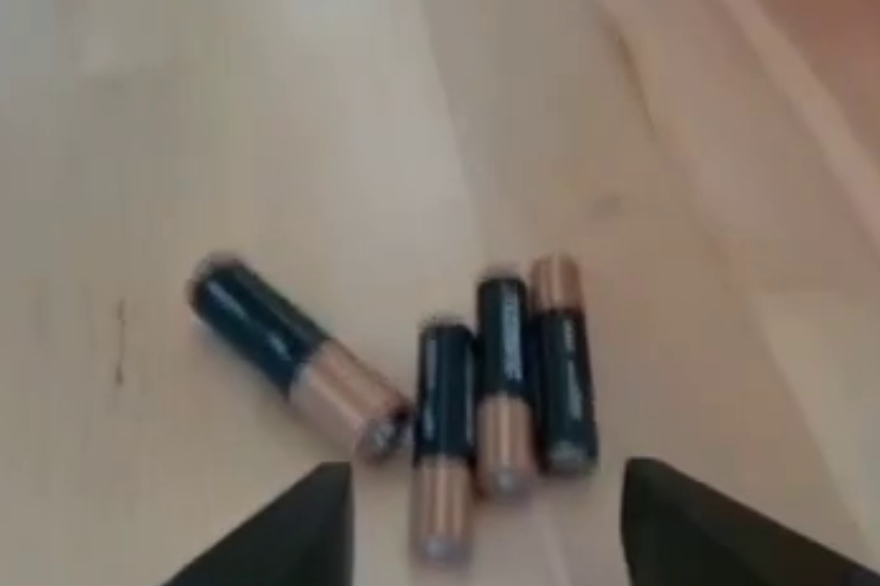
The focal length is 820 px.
Give your best guess for how wide the battery located at (346,397) is. (in millimetres) Tell me briefly. The true width of the battery located at (346,397) is 13 mm.
How long would the battery located at (346,397) be if I held it up to a ruler? (in millimetres) Tell me briefly. At full length, the battery located at (346,397) measures close to 49 mm.
